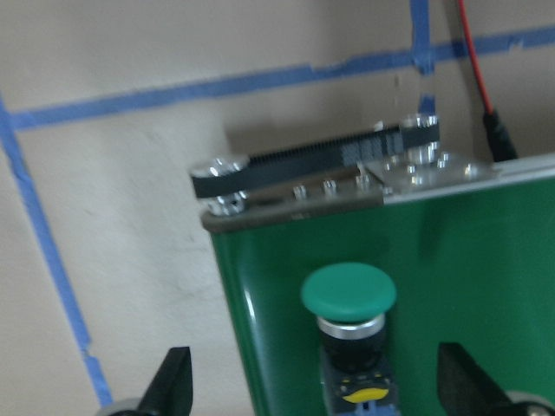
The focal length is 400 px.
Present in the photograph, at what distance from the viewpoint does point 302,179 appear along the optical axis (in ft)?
0.611

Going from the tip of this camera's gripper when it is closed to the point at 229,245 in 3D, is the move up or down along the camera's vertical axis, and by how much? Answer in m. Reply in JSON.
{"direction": "up", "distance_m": 0.041}

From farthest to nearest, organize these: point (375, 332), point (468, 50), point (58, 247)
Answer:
1. point (58, 247)
2. point (468, 50)
3. point (375, 332)

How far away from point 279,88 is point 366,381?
0.158 metres

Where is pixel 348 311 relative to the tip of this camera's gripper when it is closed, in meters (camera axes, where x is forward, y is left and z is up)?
(0.011, -0.017, 0.014)

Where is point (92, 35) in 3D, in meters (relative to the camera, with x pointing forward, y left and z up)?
(0.213, 0.100, 0.093)

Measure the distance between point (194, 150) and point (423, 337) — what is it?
0.525ft

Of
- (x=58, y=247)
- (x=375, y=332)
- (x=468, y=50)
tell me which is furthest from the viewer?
(x=58, y=247)

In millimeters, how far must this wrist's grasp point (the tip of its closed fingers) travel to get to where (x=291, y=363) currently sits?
44

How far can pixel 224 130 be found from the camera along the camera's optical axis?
0.233 meters

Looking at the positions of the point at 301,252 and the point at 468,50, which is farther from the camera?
the point at 468,50

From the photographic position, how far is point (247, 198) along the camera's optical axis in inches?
7.14

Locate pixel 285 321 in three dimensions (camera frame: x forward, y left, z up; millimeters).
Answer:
(192, -3, -54)

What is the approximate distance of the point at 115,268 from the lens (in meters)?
0.258

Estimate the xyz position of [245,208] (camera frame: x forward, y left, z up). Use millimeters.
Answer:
(181, 15, 1)

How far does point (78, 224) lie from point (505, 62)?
269 mm

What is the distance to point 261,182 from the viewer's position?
174mm

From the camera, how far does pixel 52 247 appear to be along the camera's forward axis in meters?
0.252

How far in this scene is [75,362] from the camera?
28.1cm

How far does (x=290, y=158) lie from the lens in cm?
17.7

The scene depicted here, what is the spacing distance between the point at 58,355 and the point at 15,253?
7.9 centimetres

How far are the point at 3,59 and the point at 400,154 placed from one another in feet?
0.707

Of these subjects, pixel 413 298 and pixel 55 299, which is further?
pixel 55 299

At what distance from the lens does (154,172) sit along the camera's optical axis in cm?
23.9

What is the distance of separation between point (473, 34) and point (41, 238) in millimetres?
281

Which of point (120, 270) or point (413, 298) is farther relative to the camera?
point (120, 270)

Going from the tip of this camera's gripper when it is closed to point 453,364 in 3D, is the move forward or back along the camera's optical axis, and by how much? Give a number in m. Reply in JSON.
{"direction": "back", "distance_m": 0.030}
